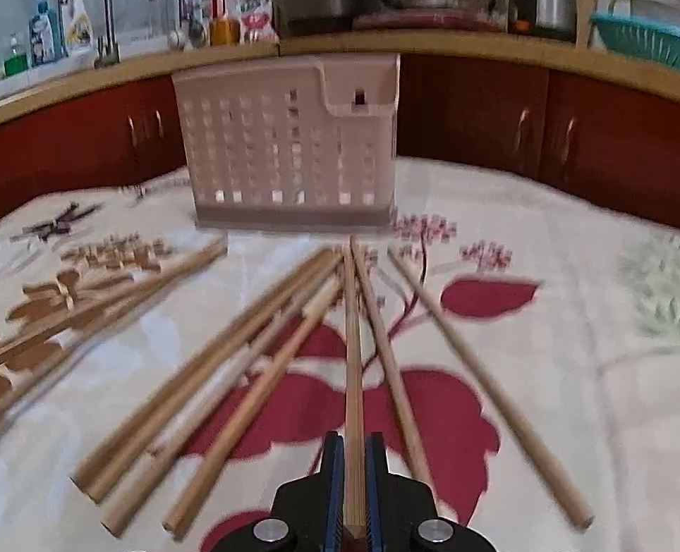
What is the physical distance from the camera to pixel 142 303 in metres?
0.293

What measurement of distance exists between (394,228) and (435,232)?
3.6 centimetres

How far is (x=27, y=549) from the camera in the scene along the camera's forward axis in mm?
125

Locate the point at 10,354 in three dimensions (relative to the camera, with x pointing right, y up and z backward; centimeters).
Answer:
(-23.4, -4.6, -24.0)

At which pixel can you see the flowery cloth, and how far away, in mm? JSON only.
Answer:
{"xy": [672, 377], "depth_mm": 201}

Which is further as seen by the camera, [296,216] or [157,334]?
[296,216]

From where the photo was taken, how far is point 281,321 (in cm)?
25.6

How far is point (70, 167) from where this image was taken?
0.790 m

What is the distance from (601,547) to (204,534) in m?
0.160

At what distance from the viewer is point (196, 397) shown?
20.8cm

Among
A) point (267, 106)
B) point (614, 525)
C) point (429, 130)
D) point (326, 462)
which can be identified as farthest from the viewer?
point (429, 130)

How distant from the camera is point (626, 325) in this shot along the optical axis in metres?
0.247

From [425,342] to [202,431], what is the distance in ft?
0.427

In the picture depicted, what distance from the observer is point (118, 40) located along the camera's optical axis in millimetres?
1276

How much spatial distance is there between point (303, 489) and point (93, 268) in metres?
0.342

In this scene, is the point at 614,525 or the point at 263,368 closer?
the point at 614,525

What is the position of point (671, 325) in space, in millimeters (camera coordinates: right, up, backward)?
(238, -27, -246)

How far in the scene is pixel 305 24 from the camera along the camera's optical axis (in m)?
1.098
